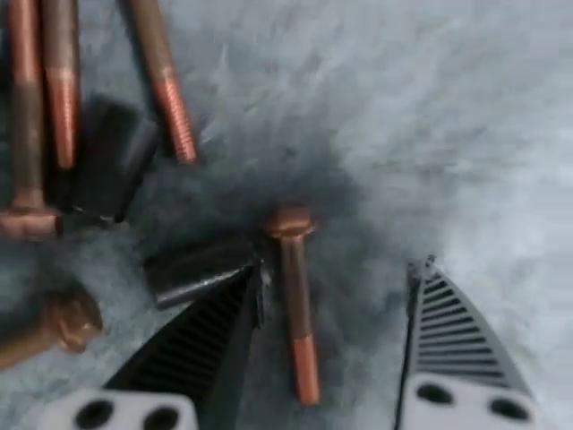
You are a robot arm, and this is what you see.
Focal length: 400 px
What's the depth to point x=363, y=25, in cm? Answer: About 16.2 centimetres.
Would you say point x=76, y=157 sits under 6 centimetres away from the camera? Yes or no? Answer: No.
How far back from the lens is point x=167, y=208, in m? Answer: 0.139 metres or so.
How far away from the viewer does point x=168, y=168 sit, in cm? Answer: 13.9 centimetres from the camera.
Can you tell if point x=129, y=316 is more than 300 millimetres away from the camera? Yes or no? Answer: No.
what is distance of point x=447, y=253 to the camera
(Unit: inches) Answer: I'd estimate 6.6 inches.
